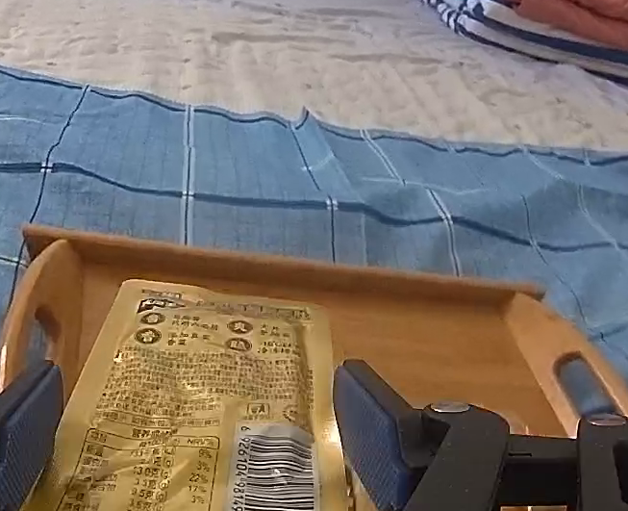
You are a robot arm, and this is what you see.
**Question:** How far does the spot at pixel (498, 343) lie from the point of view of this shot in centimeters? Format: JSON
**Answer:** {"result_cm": 49.0}

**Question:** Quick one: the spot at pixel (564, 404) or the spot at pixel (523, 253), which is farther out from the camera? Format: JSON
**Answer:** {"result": "spot at pixel (523, 253)"}

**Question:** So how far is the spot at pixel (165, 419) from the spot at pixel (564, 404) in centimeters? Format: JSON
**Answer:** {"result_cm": 36.1}

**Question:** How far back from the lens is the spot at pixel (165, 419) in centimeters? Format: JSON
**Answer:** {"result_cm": 14.2}

